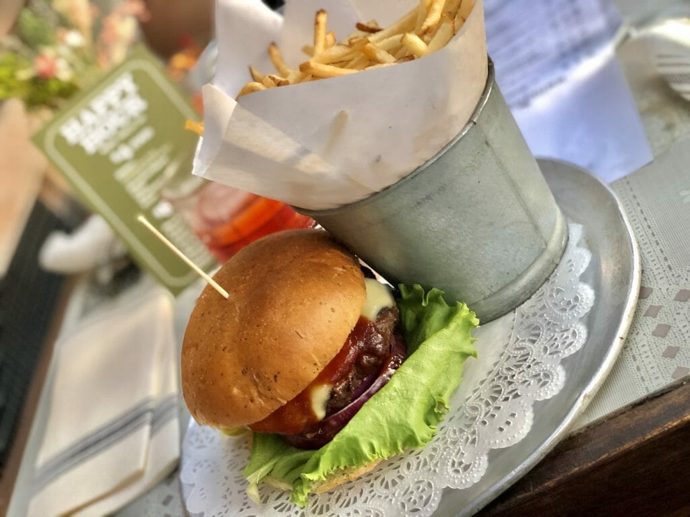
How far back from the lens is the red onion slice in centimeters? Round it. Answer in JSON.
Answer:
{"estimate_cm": 38}
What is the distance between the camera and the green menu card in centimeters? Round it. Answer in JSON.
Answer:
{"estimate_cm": 64}
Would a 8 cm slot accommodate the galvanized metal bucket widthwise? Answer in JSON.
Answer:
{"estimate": false}
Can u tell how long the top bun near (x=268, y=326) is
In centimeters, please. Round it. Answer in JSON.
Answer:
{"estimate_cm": 10}
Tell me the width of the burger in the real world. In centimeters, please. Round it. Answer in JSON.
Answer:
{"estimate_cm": 11}
